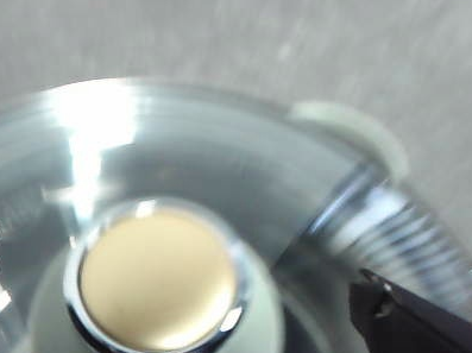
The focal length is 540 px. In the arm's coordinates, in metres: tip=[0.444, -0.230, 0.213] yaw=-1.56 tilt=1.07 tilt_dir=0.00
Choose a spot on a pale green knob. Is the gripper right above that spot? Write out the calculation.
Pale green knob: at (155, 323)
Going straight down, the gripper lands at: (172, 295)
Offset right in the picture: about -0.004 m
Offset up in the picture: about -0.007 m
Picture right, in the arm's axes = (cos(yaw), sin(yaw)) = (cos(-1.56), sin(-1.56)) = (0.011, -1.000)
Picture up, in the arm's axes = (-sin(yaw), cos(yaw)) = (1.000, 0.011)
Move = offset right * picture right + offset up * picture up = -0.004 * (0.011, -1.000) + (-0.007) * (1.000, 0.011) = (-0.007, 0.004) m
Target = tip + move = (0.444, -0.230) + (-0.007, 0.004) = (0.437, -0.226) m
Length of the move = sqrt((-0.007)^2 + 0.004^2) = 0.008 m
Lined up (within 0.02 m)? 0.008 < 0.02, so yes
